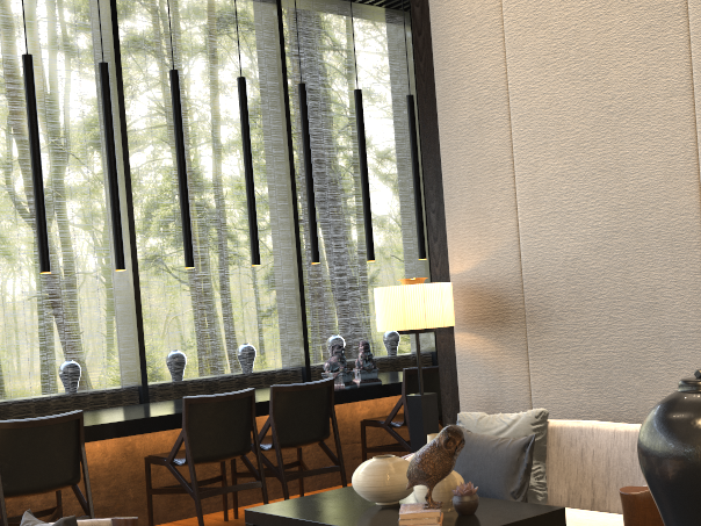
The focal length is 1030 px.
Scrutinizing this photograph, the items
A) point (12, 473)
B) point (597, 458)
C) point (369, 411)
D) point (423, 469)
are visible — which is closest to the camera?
point (423, 469)

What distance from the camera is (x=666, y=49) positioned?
410 centimetres

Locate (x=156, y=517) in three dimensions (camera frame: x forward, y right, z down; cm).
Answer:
(629, -120, 157)

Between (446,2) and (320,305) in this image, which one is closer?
(446,2)

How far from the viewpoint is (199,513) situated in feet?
18.2

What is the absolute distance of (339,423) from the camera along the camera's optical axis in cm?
723

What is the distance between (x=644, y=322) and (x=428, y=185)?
1422 mm

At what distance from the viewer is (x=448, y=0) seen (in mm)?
5056

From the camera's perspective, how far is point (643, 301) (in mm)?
4209

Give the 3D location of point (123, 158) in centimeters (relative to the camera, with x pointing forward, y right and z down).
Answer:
(772, -167, -76)

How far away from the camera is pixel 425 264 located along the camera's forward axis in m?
9.58

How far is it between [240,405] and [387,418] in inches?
50.6

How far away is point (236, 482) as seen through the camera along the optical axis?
6.28m

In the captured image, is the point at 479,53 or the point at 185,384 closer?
the point at 479,53

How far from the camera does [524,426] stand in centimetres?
425

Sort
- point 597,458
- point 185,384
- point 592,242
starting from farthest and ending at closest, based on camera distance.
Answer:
point 185,384, point 592,242, point 597,458

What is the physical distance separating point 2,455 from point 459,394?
2247mm

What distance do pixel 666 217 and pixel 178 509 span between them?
369cm

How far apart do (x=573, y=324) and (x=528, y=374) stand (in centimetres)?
37

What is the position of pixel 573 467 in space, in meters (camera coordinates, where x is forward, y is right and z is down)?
(4.13, 0.91, 0.84)

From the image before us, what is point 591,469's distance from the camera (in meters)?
4.05

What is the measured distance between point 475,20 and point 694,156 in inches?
54.6

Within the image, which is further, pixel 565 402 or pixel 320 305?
pixel 320 305
